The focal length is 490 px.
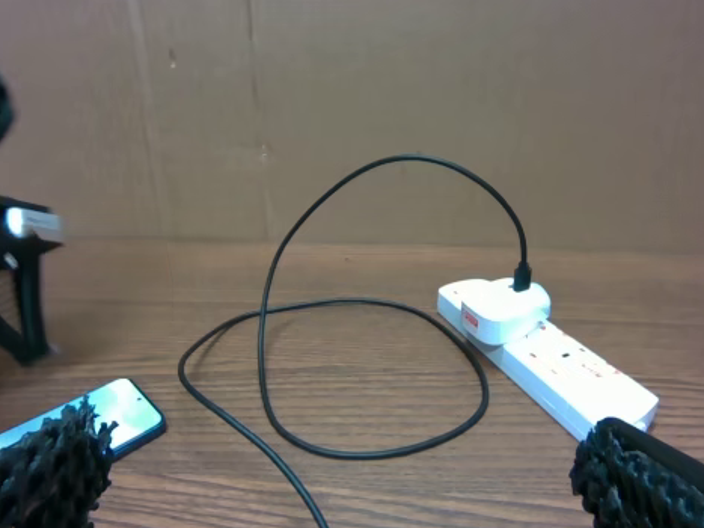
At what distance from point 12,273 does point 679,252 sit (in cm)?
68.4

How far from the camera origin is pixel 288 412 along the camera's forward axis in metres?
0.363

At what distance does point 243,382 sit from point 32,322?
156 mm

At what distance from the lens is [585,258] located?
0.586 m

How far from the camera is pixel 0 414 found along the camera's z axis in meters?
0.367

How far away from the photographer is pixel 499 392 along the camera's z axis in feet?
1.237

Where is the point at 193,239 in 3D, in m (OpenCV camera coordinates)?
(-0.215, -0.034, 0.665)

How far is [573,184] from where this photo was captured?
0.583 m

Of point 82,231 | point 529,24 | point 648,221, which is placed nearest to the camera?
point 529,24

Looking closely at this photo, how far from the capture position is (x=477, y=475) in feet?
1.009

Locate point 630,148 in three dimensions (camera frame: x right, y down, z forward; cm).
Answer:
(32.2, -13.3, 55.9)

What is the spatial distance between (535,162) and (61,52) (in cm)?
58.1

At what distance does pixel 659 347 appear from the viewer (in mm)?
423

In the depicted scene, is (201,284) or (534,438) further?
(201,284)

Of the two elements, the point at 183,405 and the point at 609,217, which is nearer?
the point at 183,405

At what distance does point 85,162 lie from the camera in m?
0.635

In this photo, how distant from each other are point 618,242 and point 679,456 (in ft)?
1.987

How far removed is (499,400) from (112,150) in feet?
1.804

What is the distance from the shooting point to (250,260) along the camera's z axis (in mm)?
605

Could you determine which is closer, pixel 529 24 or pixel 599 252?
pixel 529 24

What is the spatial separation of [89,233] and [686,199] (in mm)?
771

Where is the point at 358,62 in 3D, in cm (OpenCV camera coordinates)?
(0.7, -22.8, 55.2)

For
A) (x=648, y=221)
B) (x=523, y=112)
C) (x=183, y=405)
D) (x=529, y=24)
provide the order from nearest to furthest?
(x=183, y=405)
(x=529, y=24)
(x=523, y=112)
(x=648, y=221)
